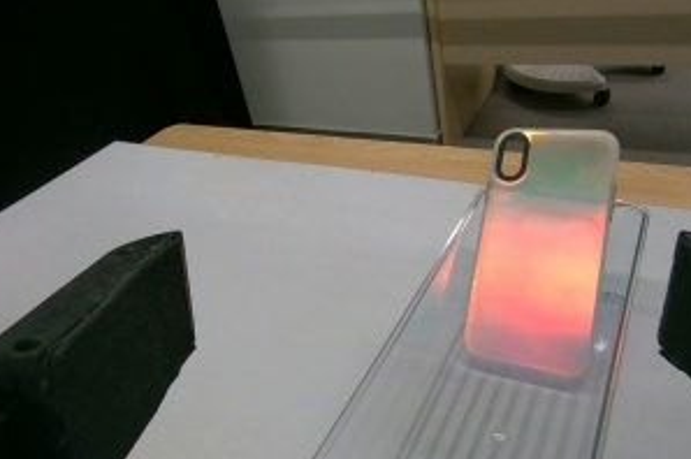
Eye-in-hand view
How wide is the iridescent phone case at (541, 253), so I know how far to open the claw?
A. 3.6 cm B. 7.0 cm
B
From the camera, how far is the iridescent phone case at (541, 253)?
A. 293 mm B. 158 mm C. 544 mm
A
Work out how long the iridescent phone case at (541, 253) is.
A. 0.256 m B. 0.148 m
B
